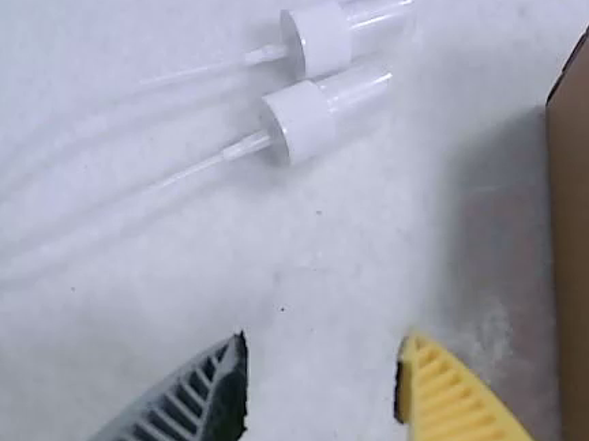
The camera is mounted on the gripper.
Query: I'd like the distance from the camera to point <175, 144>. Use centimetres. No need to be exact. Format: JSON
Result: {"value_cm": 22}
Query: Work out how far point <120, 127> is from the camera's viewpoint. Use centimetres. No need to be exact. Format: JSON
Result: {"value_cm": 22}
Query: How far do you reckon point <92, 414> is from point <14, 144> (centimetres)? No need to be exact. Format: JSON
Result: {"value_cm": 10}
